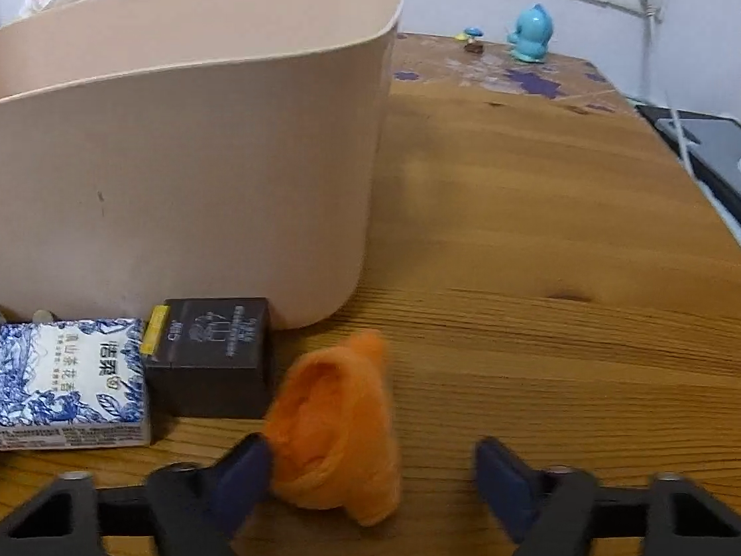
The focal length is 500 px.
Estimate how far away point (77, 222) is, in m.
0.14
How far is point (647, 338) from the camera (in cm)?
21.1
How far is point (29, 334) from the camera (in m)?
0.15
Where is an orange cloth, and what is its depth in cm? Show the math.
Location: (337, 431)
Edges: (319, 349), (338, 508)
Span in the image = √((338 − 319)² + (508 − 349)²) = 160 px
Actual span ≈ 5.0 cm
Distance from the camera = focal length × actual span / span in the image = 500 × 5.0 / 160 = 15.6 cm
